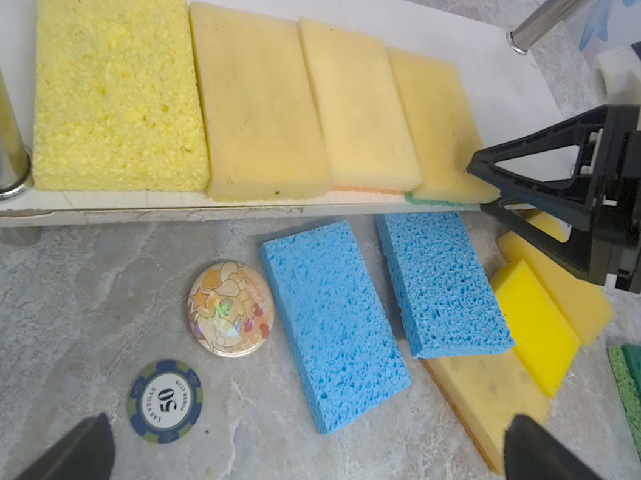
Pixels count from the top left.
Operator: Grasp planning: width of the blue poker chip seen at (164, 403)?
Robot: about 4.0 centimetres
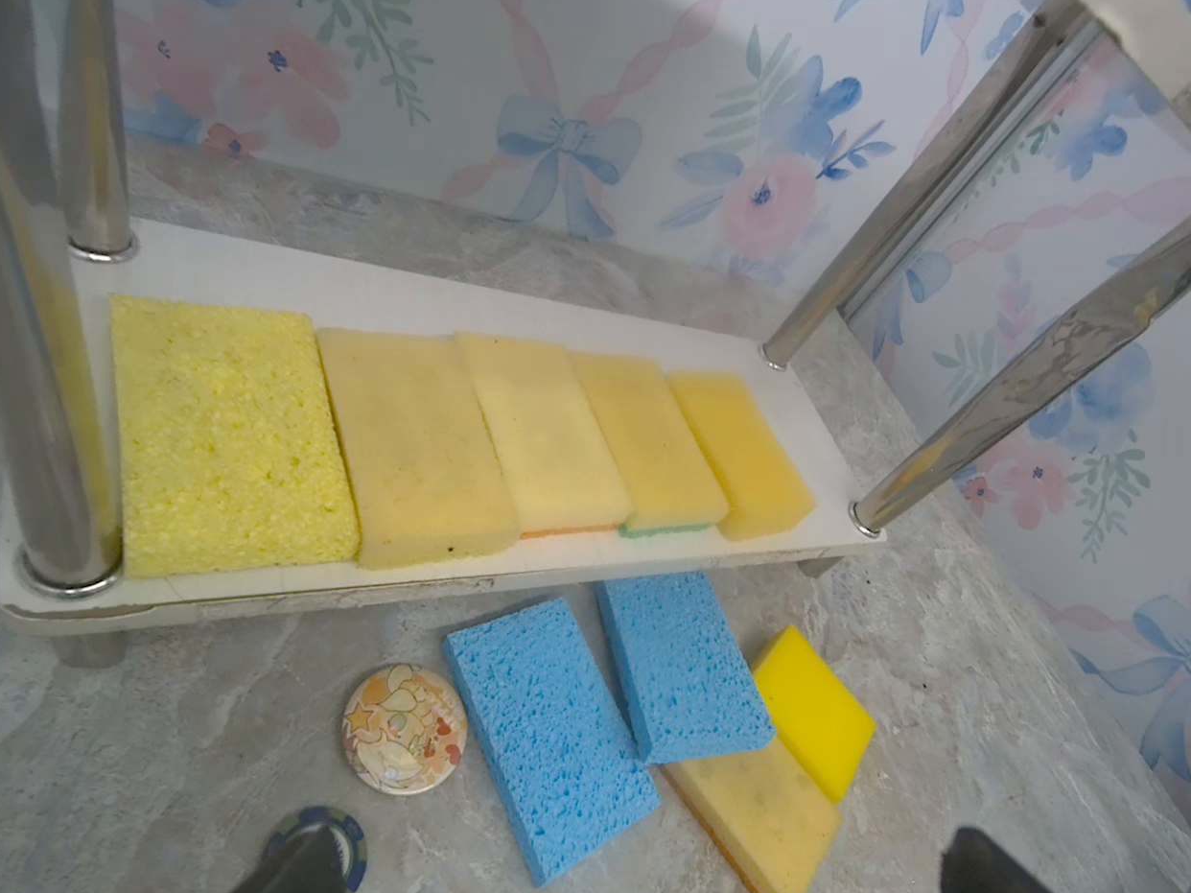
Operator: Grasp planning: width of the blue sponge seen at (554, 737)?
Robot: about 7.6 centimetres
